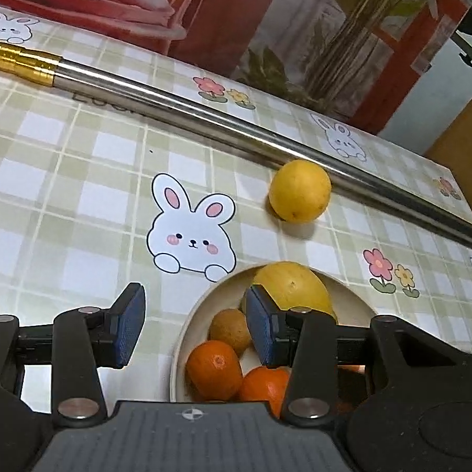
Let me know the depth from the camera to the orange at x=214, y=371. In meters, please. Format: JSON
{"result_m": 0.193}
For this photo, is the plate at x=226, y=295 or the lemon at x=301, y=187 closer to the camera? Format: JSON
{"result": "plate"}
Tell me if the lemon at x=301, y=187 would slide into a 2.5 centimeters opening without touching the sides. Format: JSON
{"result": false}
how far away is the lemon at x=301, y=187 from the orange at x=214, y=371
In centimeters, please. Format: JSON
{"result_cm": 18.2}
